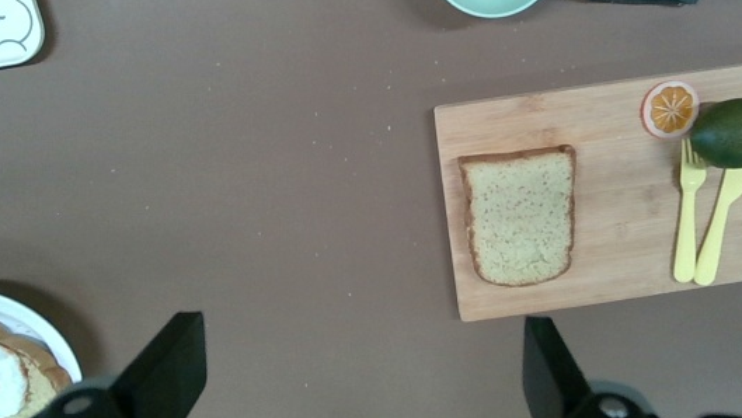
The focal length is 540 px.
The wooden cutting board near (627,170) doesn't move. Which direction in the frame, up or down, does the round dried orange slice have to travel to reach it? Answer: Down
Check this for me: is the round dried orange slice wider than 1.4 inches? Write 1 for yes and 0 for no. Answer: 1
